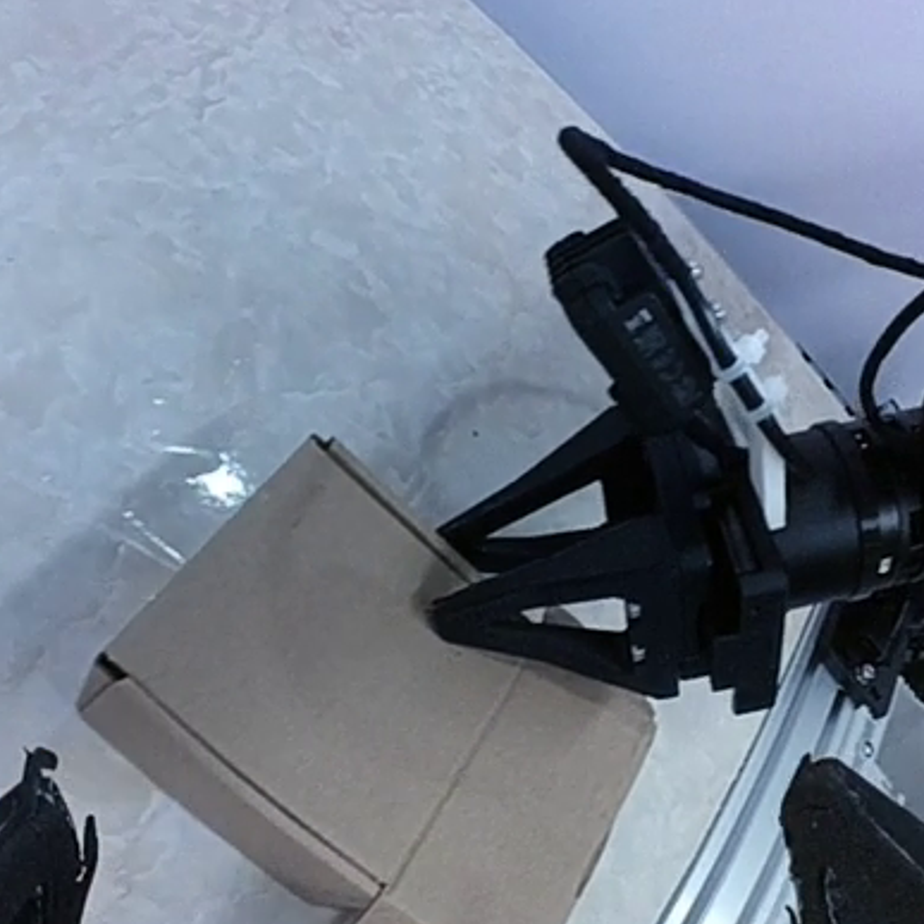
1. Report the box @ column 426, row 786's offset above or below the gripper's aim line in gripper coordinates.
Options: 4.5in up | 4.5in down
4.5in down
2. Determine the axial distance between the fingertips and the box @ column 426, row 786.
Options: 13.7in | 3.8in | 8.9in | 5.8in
3.8in
